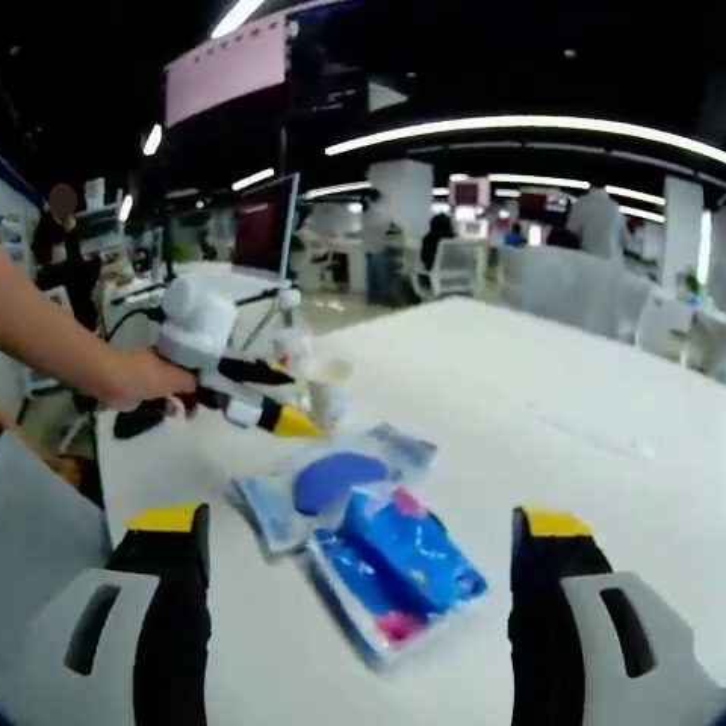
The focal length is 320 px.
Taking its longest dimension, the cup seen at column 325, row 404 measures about 0.103 m.
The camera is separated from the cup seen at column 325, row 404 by 0.416 m.
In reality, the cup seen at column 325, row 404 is 0.049 m wide.
